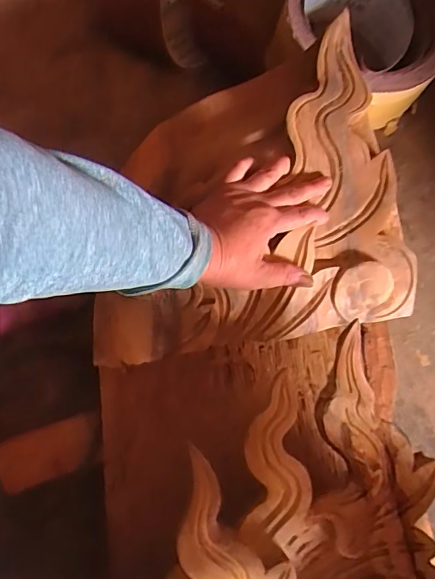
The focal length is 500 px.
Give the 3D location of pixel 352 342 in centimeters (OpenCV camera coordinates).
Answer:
(11.5, 4.5, 43.1)

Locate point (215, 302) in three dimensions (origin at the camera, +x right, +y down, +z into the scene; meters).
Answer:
(-0.002, 0.012, 0.469)

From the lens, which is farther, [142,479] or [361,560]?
[142,479]

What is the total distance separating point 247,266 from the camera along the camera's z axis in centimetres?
43.6

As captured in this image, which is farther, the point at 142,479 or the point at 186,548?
the point at 142,479

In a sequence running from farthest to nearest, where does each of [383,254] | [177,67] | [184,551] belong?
[177,67], [383,254], [184,551]

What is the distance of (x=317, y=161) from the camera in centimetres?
48.4

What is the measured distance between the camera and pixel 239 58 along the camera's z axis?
879 millimetres

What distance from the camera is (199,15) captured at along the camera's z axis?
744 millimetres

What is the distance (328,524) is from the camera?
417 mm

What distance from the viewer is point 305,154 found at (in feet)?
1.57

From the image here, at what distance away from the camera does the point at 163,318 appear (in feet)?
1.55

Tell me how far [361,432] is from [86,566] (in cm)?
35.5

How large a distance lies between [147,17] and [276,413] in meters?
0.62

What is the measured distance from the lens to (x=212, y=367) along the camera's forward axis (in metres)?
0.54

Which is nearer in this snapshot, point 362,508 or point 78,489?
point 362,508

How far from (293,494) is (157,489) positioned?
162 millimetres

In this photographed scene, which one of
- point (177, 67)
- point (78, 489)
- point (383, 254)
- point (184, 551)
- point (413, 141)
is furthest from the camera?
point (177, 67)

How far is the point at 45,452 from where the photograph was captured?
0.56m

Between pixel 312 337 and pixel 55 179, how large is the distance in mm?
367

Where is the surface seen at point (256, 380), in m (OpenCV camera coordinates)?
(0.041, 0.098, 0.538)

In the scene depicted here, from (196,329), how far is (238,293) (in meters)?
0.05

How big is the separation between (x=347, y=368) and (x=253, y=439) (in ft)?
0.32
